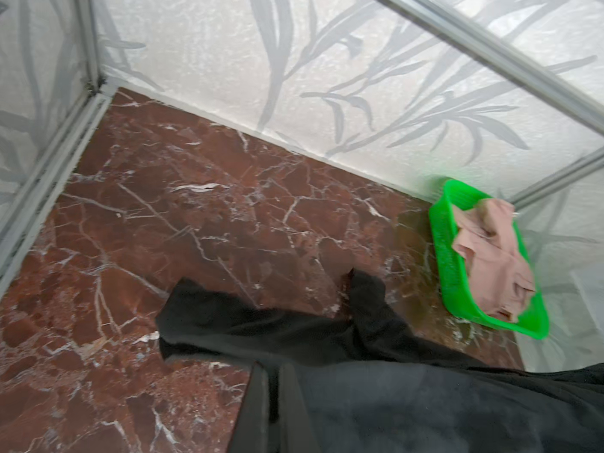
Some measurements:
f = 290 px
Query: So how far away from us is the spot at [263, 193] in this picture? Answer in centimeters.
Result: Maybe 65.4 cm.
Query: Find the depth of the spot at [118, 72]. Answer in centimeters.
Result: That's 61.4 cm.
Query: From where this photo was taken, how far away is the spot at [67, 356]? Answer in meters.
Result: Looks like 0.384 m.
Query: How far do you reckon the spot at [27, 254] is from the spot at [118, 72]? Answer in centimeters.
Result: ~42.3 cm
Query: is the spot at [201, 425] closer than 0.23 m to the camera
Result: no
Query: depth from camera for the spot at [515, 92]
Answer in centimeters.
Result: That's 66.1 cm.
